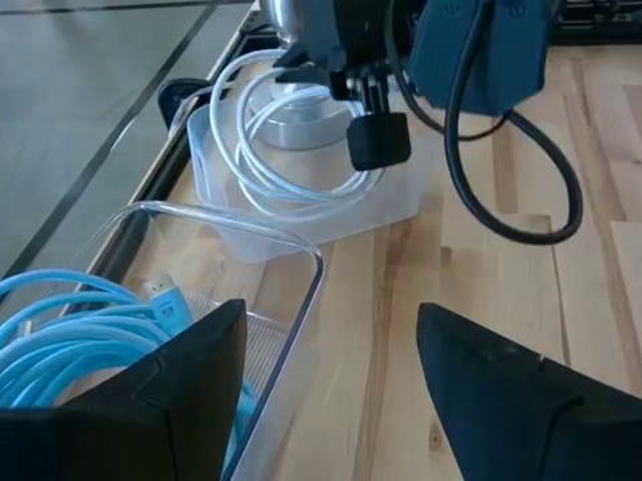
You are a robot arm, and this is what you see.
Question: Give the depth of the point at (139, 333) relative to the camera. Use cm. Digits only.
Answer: 23.6

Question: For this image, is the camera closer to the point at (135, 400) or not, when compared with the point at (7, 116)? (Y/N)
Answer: Y.

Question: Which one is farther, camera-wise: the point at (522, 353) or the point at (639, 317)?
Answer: point at (639, 317)

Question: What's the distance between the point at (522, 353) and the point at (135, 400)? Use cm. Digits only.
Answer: 6.5

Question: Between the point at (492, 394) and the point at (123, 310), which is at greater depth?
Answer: point at (123, 310)

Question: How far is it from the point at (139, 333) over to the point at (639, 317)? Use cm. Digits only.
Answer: 33.5

